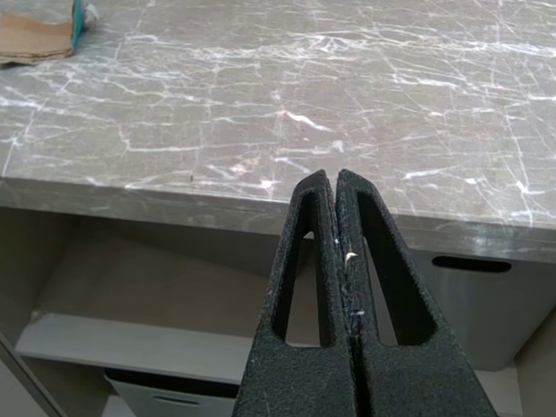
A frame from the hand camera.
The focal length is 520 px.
Input: The spot at pixel x=209, y=112 — depth? (in cm)
Output: 42.7
Input: The spot at pixel x=51, y=256 — depth? (in cm)
Output: 81.0
Input: The spot at pixel x=10, y=152 — depth? (in cm)
Output: 39.6
Input: The spot at pixel x=151, y=220 — depth? (in cm)
Output: 38.9
